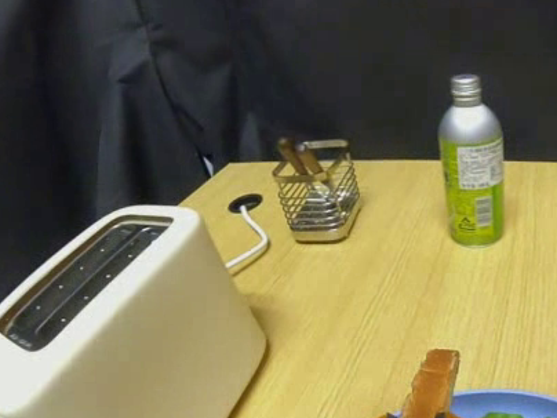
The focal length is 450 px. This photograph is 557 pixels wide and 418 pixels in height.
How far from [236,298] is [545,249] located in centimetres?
31.4

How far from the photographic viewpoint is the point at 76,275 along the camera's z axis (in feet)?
0.994

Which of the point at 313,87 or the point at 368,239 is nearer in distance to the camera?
the point at 368,239

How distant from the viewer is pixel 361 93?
2.572 feet

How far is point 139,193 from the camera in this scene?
1012 millimetres

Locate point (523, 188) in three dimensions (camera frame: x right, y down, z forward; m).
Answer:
(0.312, -0.035, 0.521)

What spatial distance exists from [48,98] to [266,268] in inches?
25.53

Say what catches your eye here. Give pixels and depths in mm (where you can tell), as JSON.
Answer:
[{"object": "wire basket", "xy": [319, 192]}, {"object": "round wooden table", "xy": [490, 315], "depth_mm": 350}, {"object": "white toaster", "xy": [116, 351], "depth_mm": 238}, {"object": "metal bottle", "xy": [472, 163], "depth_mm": 393}]

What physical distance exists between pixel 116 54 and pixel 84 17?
13.4 cm

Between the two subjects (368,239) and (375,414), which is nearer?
(375,414)

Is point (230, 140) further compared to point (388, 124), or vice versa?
point (230, 140)

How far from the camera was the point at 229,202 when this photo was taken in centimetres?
69.7

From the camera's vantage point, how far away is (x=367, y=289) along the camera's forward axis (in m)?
0.431

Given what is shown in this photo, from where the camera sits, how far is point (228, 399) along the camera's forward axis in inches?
12.48

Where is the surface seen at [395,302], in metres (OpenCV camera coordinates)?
(0.106, 0.100, 0.402)

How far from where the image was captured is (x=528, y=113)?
0.608 metres

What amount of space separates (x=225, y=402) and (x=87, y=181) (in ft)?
2.450

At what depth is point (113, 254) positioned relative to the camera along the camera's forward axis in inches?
12.41
